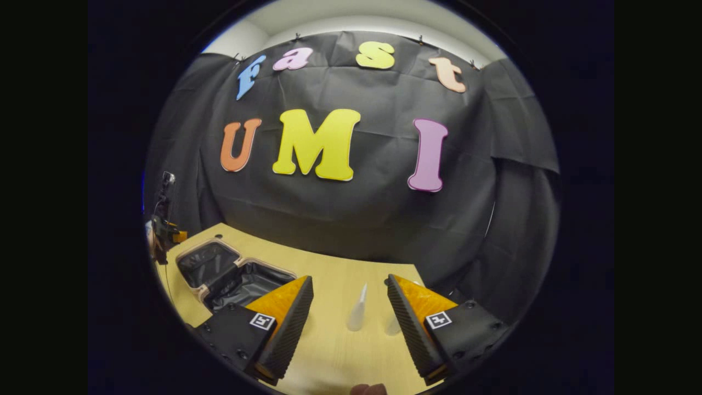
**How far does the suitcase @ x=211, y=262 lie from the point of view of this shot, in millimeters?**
443 millimeters

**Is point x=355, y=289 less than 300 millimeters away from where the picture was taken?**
No

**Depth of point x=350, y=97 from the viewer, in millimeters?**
641 millimeters

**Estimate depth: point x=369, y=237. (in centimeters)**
80.0 centimeters

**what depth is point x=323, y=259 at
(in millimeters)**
800 millimeters

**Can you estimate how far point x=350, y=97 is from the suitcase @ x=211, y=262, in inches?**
35.8 inches

